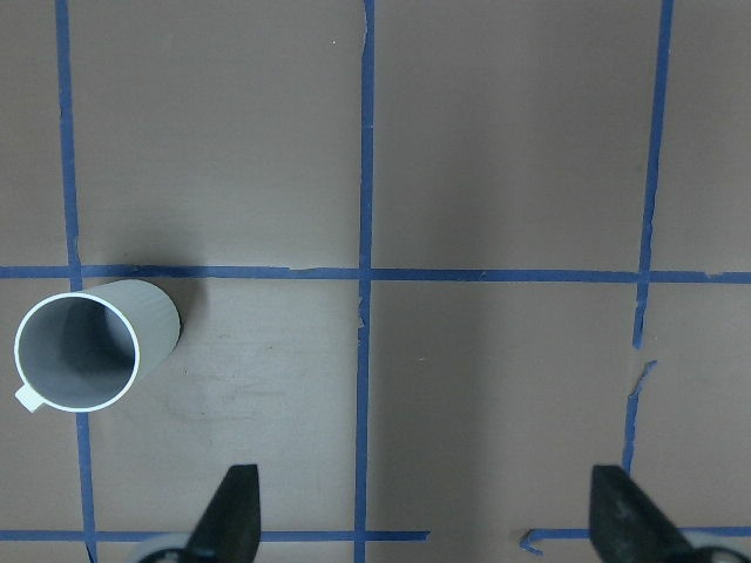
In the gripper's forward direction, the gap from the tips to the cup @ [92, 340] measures 0.29 m.
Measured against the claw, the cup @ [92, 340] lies left.
